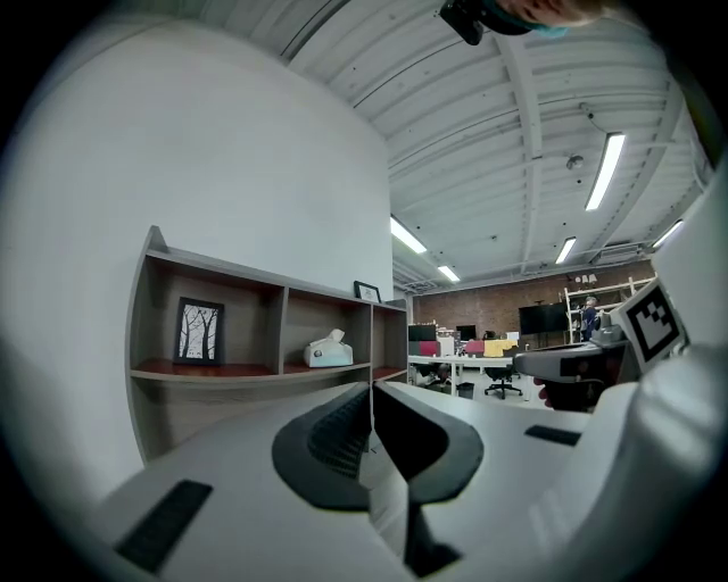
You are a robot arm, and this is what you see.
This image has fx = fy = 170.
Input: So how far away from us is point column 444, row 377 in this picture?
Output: Approximately 2.81 m.
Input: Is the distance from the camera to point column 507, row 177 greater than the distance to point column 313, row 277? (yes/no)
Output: Yes.
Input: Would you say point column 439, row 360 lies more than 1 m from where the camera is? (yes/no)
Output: Yes.
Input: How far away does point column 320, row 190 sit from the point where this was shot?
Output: Approximately 0.67 m.
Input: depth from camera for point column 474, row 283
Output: Approximately 4.54 m.
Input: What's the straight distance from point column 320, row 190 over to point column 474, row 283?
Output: Approximately 5.13 m.
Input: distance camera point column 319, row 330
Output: Approximately 0.58 m.
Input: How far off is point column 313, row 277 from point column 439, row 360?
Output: Approximately 2.44 m.
